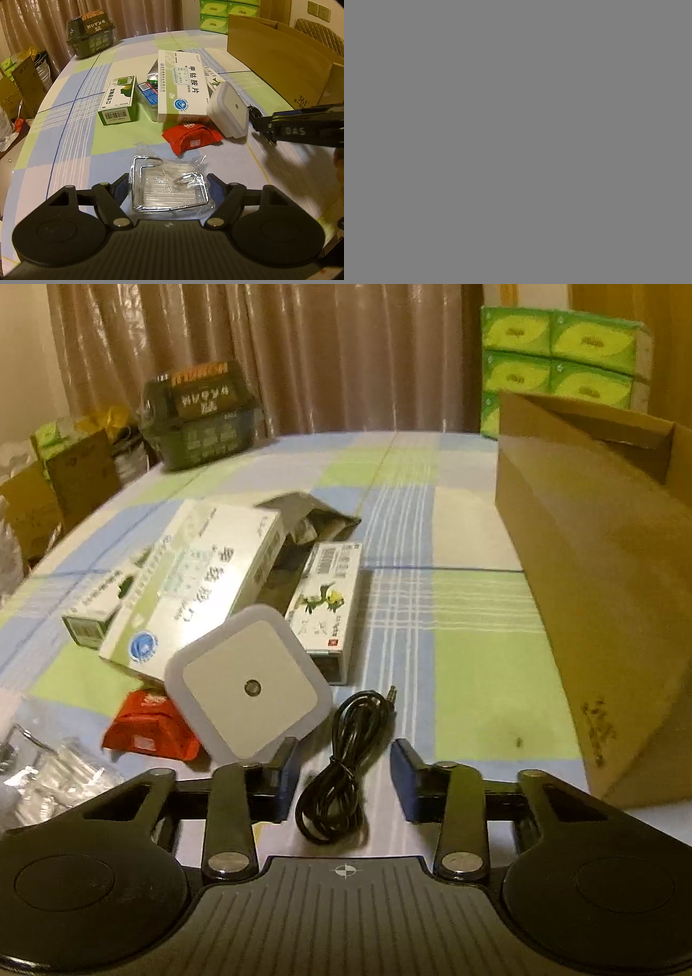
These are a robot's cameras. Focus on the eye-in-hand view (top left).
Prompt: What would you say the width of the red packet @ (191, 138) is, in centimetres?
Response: The red packet @ (191, 138): about 3.2 cm.

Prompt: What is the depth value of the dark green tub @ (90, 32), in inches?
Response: 16.1 in.

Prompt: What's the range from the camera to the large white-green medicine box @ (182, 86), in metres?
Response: Approximately 0.209 m.

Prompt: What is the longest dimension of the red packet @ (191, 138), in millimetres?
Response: I make the red packet @ (191, 138) about 61 mm.

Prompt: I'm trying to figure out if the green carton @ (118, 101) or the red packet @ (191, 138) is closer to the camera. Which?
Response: The red packet is nearer the lens.

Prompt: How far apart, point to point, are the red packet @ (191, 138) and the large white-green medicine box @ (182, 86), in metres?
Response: About 0.072 m apart.

